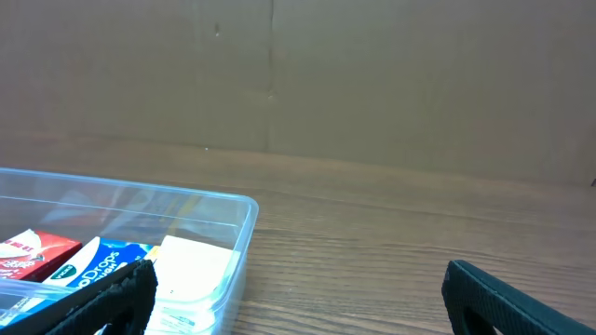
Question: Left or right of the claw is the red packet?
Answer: left

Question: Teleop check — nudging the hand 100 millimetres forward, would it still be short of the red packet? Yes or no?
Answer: yes

